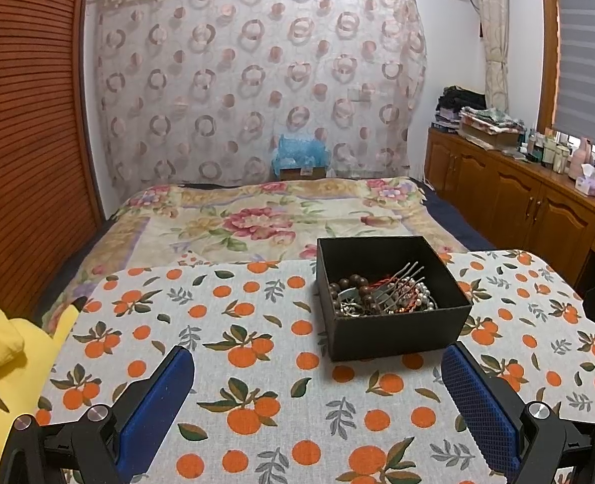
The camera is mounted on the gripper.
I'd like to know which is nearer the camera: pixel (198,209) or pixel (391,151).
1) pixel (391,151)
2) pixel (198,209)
2
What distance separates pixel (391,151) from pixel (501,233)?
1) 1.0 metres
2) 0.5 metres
1
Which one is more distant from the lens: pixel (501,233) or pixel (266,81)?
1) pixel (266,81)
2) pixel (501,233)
1
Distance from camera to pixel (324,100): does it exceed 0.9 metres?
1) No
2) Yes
2
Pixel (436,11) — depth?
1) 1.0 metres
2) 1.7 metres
2
